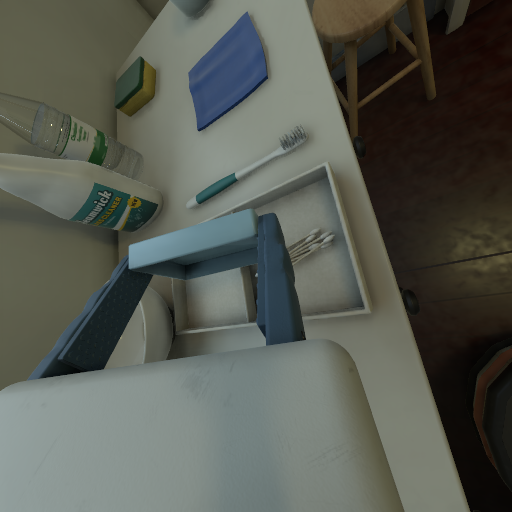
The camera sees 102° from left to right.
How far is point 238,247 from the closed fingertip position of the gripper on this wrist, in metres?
0.046

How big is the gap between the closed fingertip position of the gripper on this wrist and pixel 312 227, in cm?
8.4

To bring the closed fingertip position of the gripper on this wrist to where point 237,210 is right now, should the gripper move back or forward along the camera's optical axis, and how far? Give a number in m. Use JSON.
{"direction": "forward", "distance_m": 0.101}

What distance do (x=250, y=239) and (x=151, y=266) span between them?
0.078m

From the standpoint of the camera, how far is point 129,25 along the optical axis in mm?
627

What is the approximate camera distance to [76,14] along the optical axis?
49.0 cm

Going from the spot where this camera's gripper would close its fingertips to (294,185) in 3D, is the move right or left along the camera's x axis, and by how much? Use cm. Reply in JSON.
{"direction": "right", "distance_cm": 3.4}

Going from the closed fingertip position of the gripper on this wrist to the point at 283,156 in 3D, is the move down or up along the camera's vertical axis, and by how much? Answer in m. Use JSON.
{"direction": "up", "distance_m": 0.096}

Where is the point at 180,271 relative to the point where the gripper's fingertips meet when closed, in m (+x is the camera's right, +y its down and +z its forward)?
(-0.074, 0.031, 0.054)

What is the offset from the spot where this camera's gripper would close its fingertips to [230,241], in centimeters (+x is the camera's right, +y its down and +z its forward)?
(-1.9, 0.9, -1.4)

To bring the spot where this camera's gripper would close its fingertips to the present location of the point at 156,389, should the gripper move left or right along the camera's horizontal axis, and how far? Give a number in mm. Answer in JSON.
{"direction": "left", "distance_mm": 31}

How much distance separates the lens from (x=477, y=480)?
0.655 metres

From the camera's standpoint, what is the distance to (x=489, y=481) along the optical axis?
2.107 ft

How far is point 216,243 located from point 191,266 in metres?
0.085

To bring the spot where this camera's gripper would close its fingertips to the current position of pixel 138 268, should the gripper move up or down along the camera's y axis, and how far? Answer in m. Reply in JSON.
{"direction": "down", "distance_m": 0.026}

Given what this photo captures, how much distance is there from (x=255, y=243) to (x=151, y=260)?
0.079 metres

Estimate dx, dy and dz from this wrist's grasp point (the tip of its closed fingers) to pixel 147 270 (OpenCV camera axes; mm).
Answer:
(-83, 28, 15)

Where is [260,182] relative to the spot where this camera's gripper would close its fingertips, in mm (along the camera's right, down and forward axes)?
(1, -71, 112)

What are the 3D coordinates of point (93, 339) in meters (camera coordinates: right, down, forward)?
(-0.085, 0.044, 0.108)

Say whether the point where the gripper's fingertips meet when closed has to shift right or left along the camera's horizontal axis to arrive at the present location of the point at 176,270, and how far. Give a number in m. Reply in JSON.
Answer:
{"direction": "left", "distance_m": 0.075}
